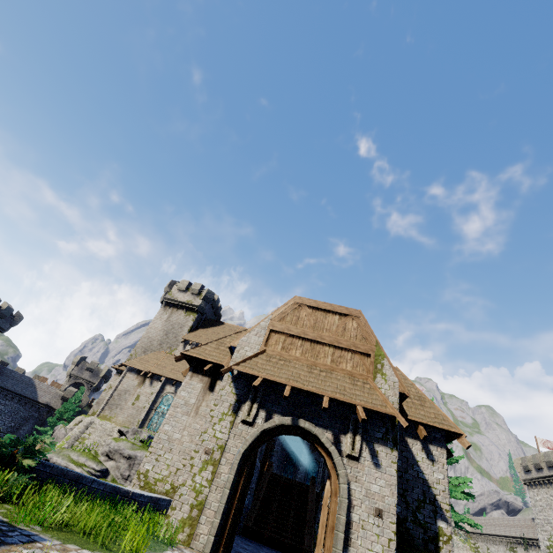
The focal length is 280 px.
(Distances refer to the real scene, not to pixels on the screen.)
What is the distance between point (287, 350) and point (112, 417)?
91.1 ft

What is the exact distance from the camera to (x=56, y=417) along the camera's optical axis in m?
41.7

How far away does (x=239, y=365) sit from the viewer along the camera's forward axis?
1039 centimetres

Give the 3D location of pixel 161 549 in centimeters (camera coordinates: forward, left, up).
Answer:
(661, 269, -649)

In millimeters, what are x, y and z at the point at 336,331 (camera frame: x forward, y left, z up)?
(12006, -2564, -2443)

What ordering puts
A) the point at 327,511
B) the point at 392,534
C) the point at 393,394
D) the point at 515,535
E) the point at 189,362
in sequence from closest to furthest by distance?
the point at 392,534 < the point at 327,511 < the point at 393,394 < the point at 189,362 < the point at 515,535

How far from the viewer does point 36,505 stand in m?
5.42

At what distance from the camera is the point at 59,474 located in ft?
25.3

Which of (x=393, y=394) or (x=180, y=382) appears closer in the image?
(x=393, y=394)

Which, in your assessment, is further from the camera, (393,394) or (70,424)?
(70,424)

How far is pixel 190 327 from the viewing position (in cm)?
3971

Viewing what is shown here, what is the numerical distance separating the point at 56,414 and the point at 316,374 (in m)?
49.8

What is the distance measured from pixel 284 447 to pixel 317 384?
33.3 metres

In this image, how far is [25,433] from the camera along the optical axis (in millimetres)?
42319

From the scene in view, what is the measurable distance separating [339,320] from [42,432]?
166 ft

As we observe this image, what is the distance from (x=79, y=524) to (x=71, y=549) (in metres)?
1.08

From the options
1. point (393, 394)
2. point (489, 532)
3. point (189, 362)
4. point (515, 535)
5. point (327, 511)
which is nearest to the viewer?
point (327, 511)

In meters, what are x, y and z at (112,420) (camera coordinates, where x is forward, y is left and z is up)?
(29.28, 17.02, -15.21)

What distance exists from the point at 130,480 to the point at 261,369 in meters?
11.2

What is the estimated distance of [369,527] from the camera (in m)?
7.91

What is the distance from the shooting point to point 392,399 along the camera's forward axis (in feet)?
33.2

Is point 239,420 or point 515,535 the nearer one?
point 239,420

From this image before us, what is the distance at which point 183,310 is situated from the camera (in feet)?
136
